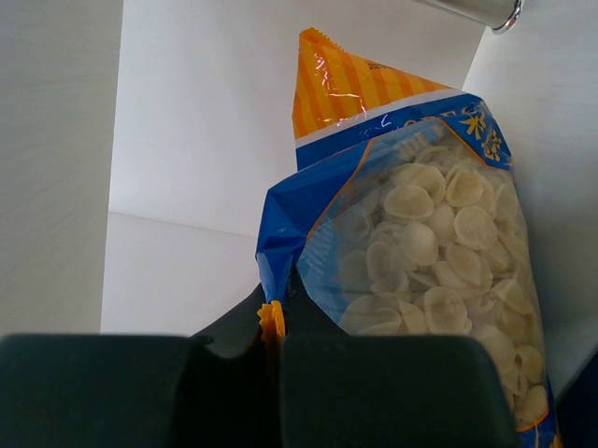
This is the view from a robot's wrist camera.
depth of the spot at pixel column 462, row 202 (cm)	17
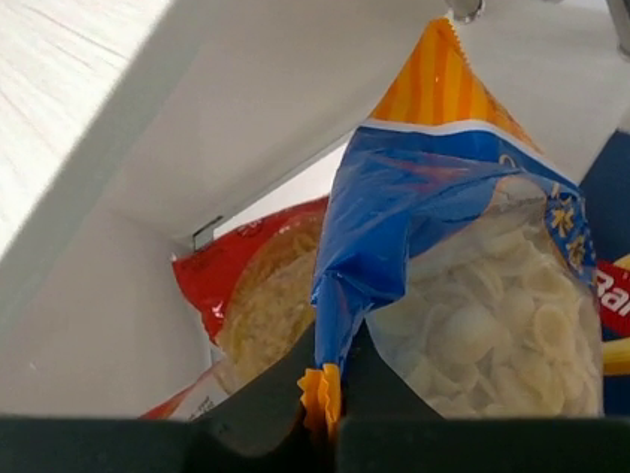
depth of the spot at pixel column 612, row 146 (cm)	36
